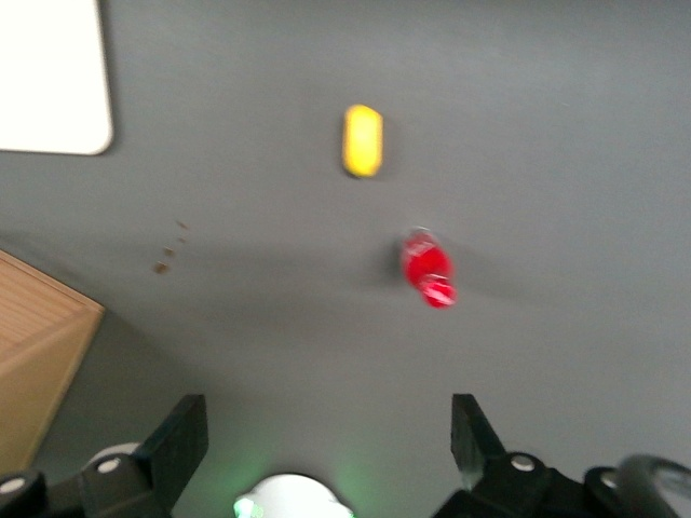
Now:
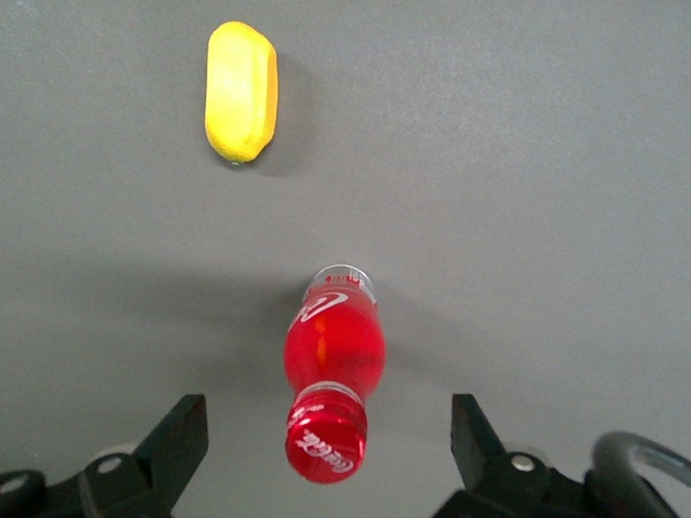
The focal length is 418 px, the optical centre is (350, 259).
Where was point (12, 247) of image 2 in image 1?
[235, 229]
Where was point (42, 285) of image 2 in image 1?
[251, 249]
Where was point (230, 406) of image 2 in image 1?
[355, 310]
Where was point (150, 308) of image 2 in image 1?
[310, 257]
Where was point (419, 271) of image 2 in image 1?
[459, 228]
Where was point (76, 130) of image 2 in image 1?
[268, 163]
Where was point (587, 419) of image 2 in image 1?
[561, 308]
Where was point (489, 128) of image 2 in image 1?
[497, 146]
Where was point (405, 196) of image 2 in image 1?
[450, 187]
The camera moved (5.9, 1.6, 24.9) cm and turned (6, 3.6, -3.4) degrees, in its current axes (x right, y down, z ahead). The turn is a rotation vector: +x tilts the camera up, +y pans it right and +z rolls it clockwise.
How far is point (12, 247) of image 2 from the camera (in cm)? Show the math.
Same point in image 1: (235, 229)
Lens distortion: small
Corrected for the turn = (235, 229) rotated by (-6, -3.6, 3.4) degrees = (207, 265)
Parallax in x = 207 - 12 = 195 px
Pixels from centre = 207 - 350 = -143 px
Depth = (focal length × move right - pixels from centre × move ahead) / parallax = (418 × 5.9 - (-143) × 24.9) / 195 = (2466.2 - (-3560.7)) / 195 = 6026.9 / 195 = 30.9 cm
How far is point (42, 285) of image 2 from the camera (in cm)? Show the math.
Same point in image 1: (251, 249)
Lens distortion: small
Corrected for the turn = (251, 249) rotated by (-6, -3.6, 3.4) degrees = (222, 286)
Parallax in x = 222 - 42 = 180 px
Pixels from centre = 222 - 350 = -128 px
Depth = (focal length × move right - pixels from centre × move ahead) / parallax = (418 × 5.9 - (-128) × 24.9) / 180 = (2466.2 - (-3187.2)) / 180 = 5653.4 / 180 = 31.4 cm
